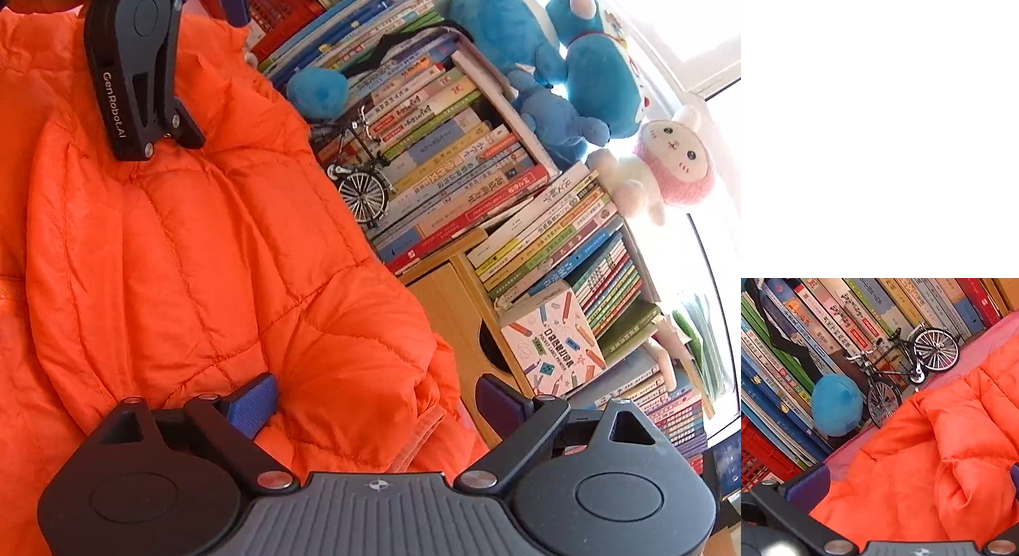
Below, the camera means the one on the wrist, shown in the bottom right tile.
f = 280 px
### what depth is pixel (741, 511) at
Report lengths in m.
0.087 m.

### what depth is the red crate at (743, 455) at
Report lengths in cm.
35.1 cm.

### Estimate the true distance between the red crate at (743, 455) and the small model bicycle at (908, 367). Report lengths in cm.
26.2 cm.

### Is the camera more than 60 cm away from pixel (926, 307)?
No.

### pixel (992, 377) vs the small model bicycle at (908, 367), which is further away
The small model bicycle at (908, 367).

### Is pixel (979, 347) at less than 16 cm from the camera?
No.

